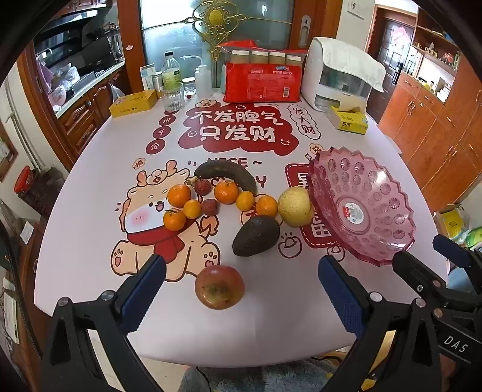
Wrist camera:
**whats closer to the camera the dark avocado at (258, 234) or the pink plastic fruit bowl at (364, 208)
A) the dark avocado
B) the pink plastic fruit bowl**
A) the dark avocado

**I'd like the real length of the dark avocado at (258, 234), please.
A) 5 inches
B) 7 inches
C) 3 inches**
C) 3 inches

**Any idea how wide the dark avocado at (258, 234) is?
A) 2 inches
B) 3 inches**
A) 2 inches

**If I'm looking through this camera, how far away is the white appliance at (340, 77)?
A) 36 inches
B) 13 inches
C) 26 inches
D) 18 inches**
D) 18 inches

